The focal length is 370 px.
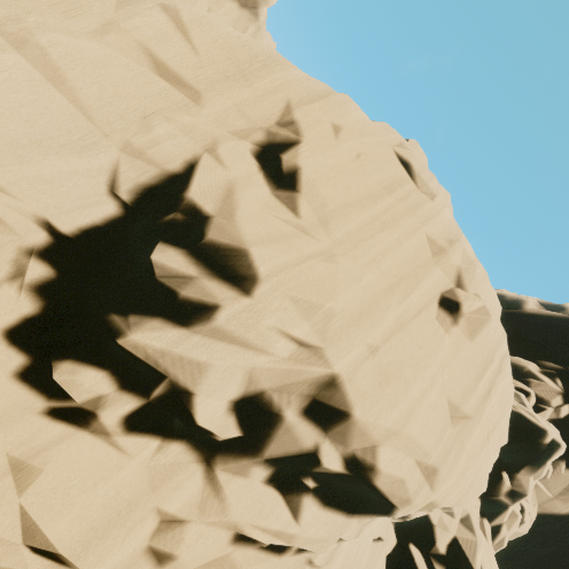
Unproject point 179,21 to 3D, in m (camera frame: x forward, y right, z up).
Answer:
(7.20, -1.97, 4.99)

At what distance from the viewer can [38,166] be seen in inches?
251

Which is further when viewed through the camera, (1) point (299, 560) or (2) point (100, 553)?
(1) point (299, 560)

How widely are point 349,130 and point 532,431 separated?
43.8 feet

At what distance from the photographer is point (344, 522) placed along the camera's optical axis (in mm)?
7346

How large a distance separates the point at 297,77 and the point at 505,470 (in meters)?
17.0

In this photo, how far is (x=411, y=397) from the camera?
7011 millimetres

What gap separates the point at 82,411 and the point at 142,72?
616cm

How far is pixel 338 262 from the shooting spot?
7.55 meters

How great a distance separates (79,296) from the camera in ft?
21.1

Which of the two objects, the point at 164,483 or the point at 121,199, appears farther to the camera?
the point at 121,199

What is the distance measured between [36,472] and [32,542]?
0.91 m

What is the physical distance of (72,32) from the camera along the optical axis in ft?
21.4

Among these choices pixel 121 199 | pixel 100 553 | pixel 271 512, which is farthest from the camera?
pixel 121 199

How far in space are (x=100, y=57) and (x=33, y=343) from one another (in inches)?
199

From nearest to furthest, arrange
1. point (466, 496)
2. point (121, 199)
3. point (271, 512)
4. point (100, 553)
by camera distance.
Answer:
point (100, 553) → point (271, 512) → point (121, 199) → point (466, 496)

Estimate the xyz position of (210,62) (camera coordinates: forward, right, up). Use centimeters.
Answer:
(755, -146, 444)

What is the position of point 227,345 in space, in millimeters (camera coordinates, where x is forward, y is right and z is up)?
(6094, -920, -1017)

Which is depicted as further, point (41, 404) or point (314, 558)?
point (314, 558)

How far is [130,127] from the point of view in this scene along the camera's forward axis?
7158mm

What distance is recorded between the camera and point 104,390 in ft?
19.6

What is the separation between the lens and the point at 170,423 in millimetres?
6627

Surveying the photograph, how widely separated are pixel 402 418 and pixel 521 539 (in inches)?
908
